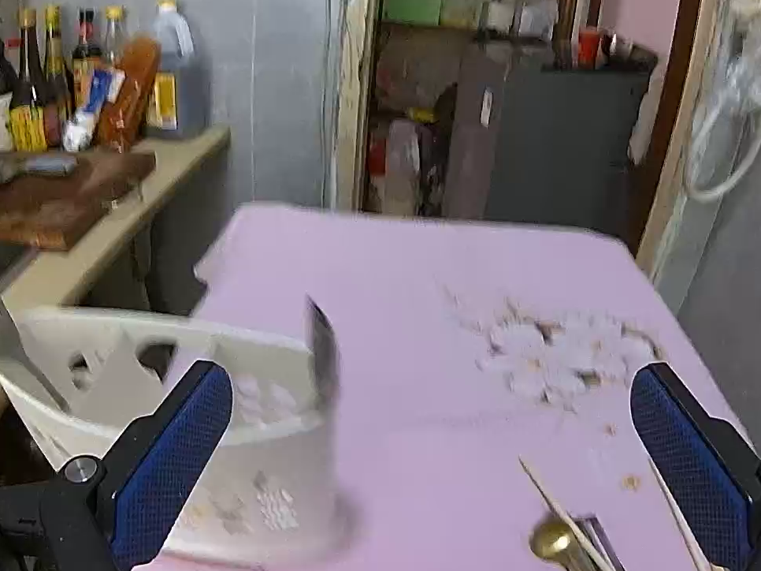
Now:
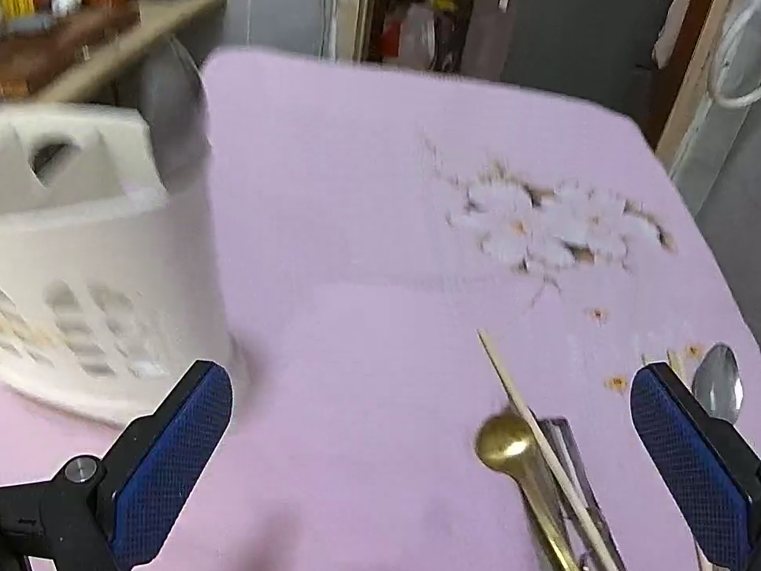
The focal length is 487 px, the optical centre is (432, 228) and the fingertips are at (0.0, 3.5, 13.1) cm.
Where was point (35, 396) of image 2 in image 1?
[182, 552]
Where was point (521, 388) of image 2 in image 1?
[557, 497]
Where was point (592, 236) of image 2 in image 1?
[596, 362]
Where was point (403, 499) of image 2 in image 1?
out of view
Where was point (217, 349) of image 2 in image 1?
[324, 508]
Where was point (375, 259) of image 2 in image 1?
[425, 408]
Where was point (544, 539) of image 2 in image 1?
out of view
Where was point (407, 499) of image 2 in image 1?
out of view
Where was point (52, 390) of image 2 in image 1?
[194, 545]
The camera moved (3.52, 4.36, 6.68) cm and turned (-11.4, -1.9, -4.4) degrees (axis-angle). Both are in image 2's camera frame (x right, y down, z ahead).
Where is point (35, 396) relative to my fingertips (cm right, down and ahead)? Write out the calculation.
Same point in image 1: (182, 552)
Lens distortion: too large to triangulate
Depth by eye: about 17.0 cm
Right of the camera: about -19.6 cm
Down from the camera: about 8.3 cm
From the fingertips = (right, down, depth) - fingertips = (-19.6, 8.3, 17.0) - (0.0, 3.5, 13.1) = (-19.6, 4.8, 3.9) cm
Between the fingers? no
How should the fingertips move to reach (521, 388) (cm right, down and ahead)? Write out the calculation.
Same point in image 1: (557, 497)
Lens distortion: too large to triangulate
Depth by eye: about 24.2 cm
Right of the camera: about 4.7 cm
Down from the camera: about 8.4 cm
From the fingertips = (right, down, depth) - fingertips = (4.7, 8.4, 24.2) - (0.0, 3.5, 13.1) = (4.7, 4.9, 11.1) cm
Between the fingers? no
